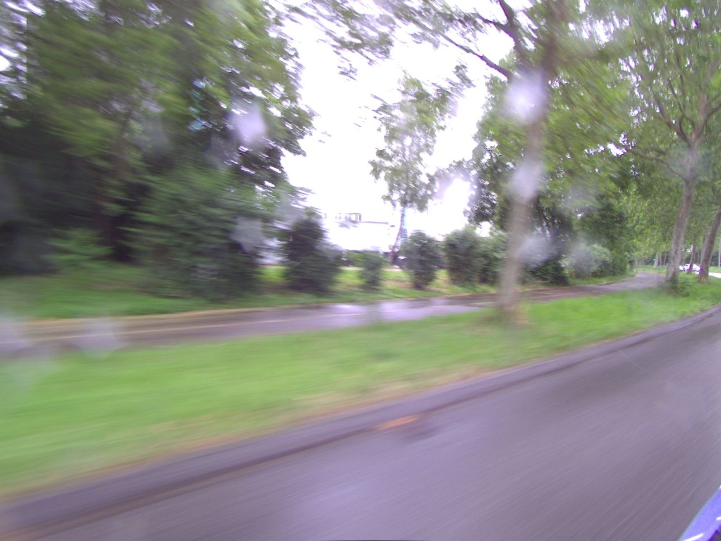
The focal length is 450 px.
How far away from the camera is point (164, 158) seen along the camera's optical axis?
16645 millimetres

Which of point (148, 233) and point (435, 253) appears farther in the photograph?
point (435, 253)

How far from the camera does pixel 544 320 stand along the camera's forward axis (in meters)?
10.6

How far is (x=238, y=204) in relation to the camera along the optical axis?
1278 centimetres

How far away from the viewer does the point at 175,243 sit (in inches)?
458

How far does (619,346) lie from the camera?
8436 millimetres

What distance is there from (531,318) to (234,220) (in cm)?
789

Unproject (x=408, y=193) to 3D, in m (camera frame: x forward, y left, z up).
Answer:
(32.95, -3.57, 5.51)

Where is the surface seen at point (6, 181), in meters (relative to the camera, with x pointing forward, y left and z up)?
(11.08, 8.54, 2.08)

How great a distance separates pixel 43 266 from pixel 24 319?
430 cm

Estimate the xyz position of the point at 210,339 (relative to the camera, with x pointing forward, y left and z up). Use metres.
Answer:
(7.00, 2.31, -1.02)

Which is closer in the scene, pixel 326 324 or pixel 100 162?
pixel 326 324

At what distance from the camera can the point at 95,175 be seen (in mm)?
14860

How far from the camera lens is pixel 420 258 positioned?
18119mm

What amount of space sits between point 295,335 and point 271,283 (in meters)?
7.27

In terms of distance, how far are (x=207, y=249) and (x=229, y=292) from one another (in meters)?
1.48

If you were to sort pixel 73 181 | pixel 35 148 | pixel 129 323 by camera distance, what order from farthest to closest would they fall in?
1. pixel 73 181
2. pixel 35 148
3. pixel 129 323

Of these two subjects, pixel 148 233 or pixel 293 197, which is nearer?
pixel 148 233

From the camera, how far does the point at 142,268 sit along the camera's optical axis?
37.7 feet

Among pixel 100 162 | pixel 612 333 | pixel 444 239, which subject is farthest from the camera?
pixel 444 239

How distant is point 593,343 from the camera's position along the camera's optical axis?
8029 millimetres

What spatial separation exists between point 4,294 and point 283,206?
23.6 feet

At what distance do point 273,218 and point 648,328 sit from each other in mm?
10185
